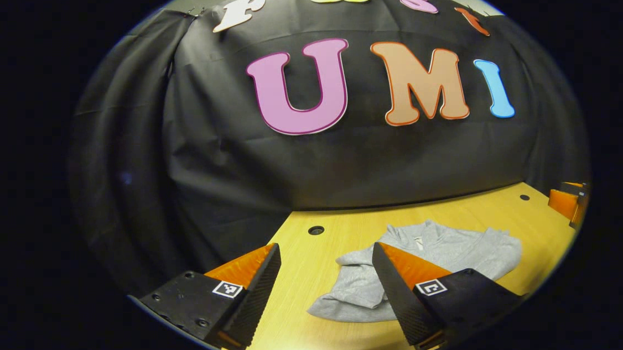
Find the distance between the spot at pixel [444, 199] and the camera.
53.7 centimetres
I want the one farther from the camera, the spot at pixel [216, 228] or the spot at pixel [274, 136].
the spot at pixel [216, 228]
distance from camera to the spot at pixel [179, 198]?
58.8 centimetres
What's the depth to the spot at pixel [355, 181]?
55.0 centimetres
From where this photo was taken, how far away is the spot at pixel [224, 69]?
43.1 centimetres
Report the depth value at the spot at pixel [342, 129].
48.2 centimetres
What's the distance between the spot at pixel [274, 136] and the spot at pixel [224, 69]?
32.3 centimetres
